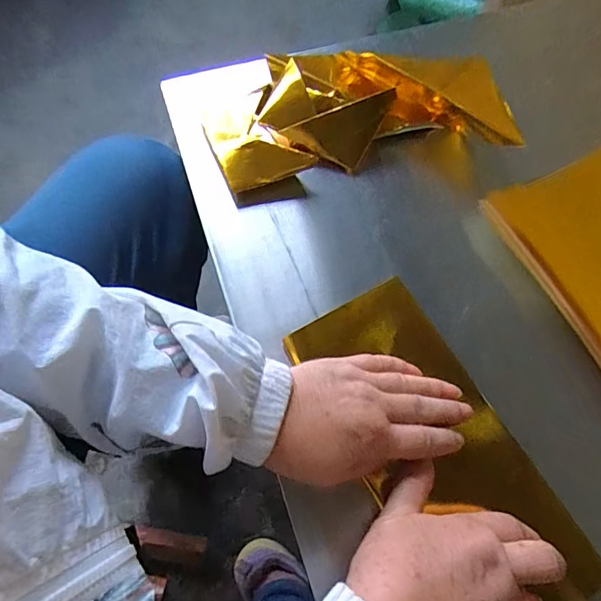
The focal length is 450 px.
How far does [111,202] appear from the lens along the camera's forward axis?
17.13 inches

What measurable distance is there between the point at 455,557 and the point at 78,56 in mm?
1717

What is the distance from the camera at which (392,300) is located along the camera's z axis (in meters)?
0.354

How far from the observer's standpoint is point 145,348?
254 millimetres

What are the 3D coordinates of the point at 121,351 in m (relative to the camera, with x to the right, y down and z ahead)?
(-0.096, 0.027, 0.242)

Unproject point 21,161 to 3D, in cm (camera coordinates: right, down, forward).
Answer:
(-64.9, -32.4, 104.9)

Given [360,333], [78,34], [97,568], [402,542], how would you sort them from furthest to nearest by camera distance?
1. [78,34]
2. [360,333]
3. [402,542]
4. [97,568]

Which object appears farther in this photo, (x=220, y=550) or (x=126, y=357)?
(x=220, y=550)

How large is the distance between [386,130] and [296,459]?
0.297 m

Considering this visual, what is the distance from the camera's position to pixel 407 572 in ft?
0.789

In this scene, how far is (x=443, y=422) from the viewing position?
0.306m

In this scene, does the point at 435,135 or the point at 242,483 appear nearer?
the point at 435,135

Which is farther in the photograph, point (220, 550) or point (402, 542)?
point (220, 550)

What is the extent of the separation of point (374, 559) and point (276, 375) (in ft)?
0.379

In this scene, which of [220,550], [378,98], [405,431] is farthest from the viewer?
[220,550]

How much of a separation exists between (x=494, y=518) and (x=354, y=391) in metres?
0.113

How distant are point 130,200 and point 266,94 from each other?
0.166 m

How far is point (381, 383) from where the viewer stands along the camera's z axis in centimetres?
30.4

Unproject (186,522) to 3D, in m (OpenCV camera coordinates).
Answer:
(-0.185, 0.360, 0.731)

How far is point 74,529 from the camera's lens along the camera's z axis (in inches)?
8.24

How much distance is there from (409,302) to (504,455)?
13.3 centimetres

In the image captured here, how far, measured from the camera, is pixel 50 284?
0.249 meters

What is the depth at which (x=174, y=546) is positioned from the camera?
26.41 inches
